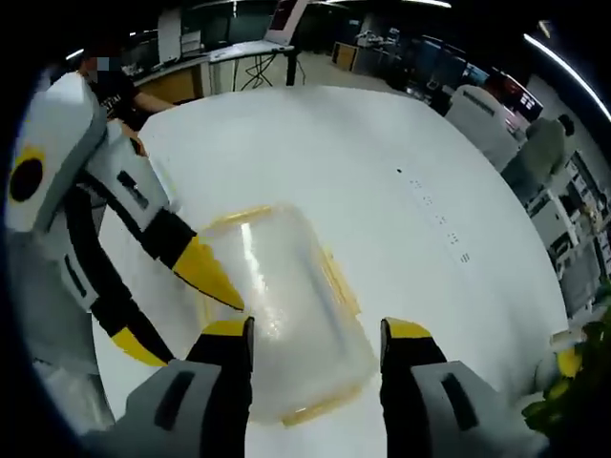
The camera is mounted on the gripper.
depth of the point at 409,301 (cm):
22.7
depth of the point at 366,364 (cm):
18.2
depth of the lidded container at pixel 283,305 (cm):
20.8
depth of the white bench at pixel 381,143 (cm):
41.6
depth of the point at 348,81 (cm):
301.8
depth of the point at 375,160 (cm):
37.3
